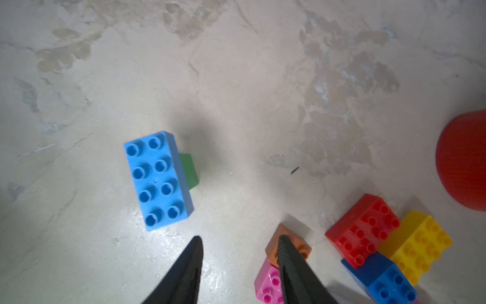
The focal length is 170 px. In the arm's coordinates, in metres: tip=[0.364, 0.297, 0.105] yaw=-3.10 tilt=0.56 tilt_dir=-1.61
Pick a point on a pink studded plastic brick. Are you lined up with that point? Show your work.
Pink studded plastic brick: pixel (267, 282)
Spot straight below the gripper: (237, 209)
Error right in the picture ≈ 0.029 m
Error up in the picture ≈ -0.061 m
Picture right, in the arm's axes = (cos(yaw), sin(yaw)) = (cos(-3.10), sin(-3.10)) = (-0.999, -0.042)
Picture up, in the arm's axes = (-sin(yaw), cos(yaw)) = (0.042, -0.999)
Move = error right × picture right + error up × picture up = 0.029 × (-0.999, -0.042) + (-0.061) × (0.042, -0.999) = (-0.032, 0.060) m
Target = tip + move = (0.364, 0.297) + (-0.032, 0.060) = (0.332, 0.357) m
Length of the move = √((-0.032)² + 0.060²) = 0.068 m
Lined up (within 0.02 m)? 0.068 ≥ 0.02, so no
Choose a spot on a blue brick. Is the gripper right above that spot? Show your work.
Blue brick: pixel (378, 277)
Spot straight below the gripper: (237, 209)
Error right in the picture ≈ 0.124 m
Error up in the picture ≈ -0.046 m
Picture right, in the arm's axes = (cos(yaw), sin(yaw)) = (cos(-3.10), sin(-3.10)) = (-0.999, -0.042)
Picture up, in the arm's axes = (-sin(yaw), cos(yaw)) = (0.042, -0.999)
Move = error right × picture right + error up × picture up = 0.124 × (-0.999, -0.042) + (-0.046) × (0.042, -0.999) = (-0.126, 0.041) m
Target = tip + move = (0.364, 0.297) + (-0.126, 0.041) = (0.238, 0.338) m
Length of the move = √((-0.126)² + 0.041²) = 0.133 m
Lined up (within 0.02 m)? 0.133 ≥ 0.02, so no
